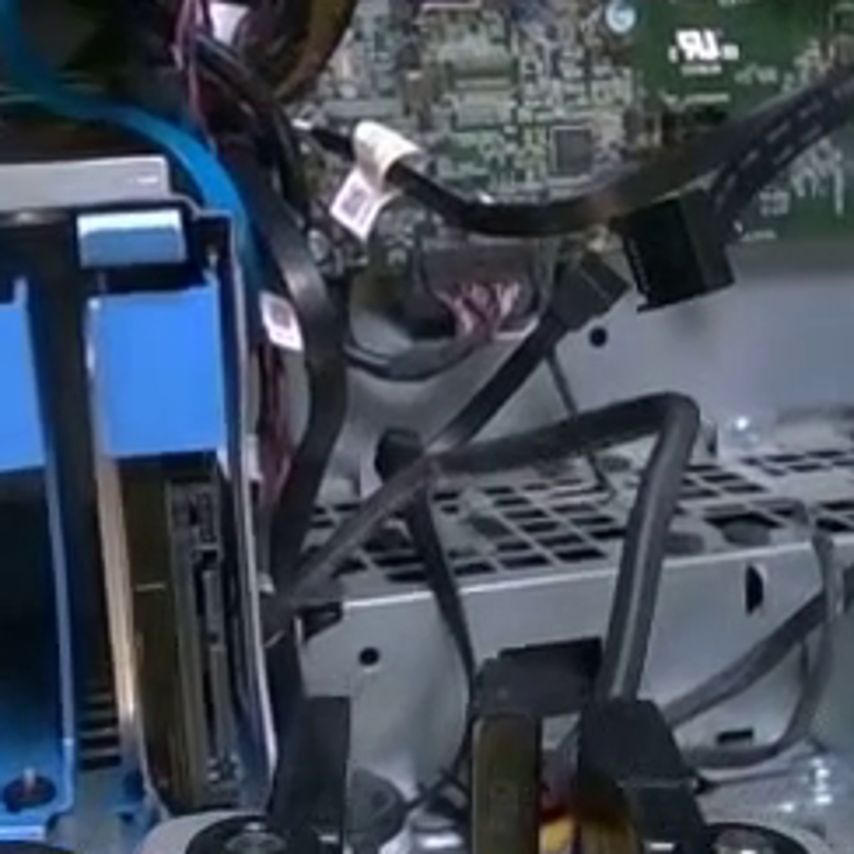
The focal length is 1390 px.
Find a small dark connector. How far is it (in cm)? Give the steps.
Pixel: (673, 239)
Endpoints: (632, 268), (725, 229)
Size in the image = √((725 − 632)² + (268 − 229)²) = 101 px
Real size ≈ 1.4 cm
Depth = focal length × real size ÷ size in the image = 1390 × 1.4 ÷ 101 = 19.3 cm
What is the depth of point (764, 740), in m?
0.302
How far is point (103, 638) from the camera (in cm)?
25.8
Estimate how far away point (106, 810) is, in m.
0.245
